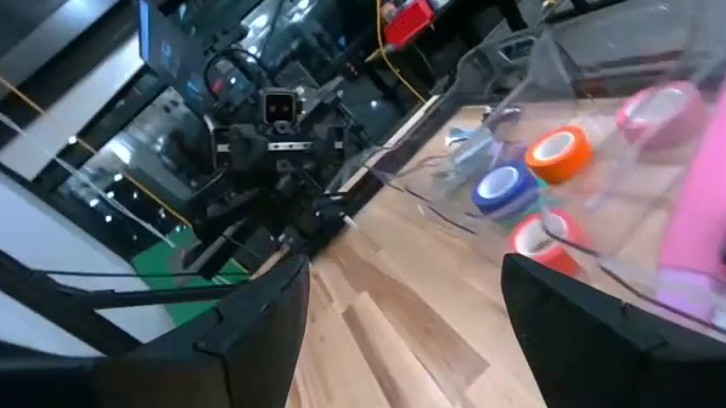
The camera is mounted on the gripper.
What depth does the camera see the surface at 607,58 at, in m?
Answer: 0.430 metres
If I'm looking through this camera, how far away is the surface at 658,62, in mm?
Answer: 391 millimetres
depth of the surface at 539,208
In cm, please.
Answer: 36.6 centimetres
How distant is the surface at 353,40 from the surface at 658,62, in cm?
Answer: 302.4 centimetres
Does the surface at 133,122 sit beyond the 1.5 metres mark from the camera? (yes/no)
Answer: yes
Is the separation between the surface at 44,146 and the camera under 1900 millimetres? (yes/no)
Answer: no
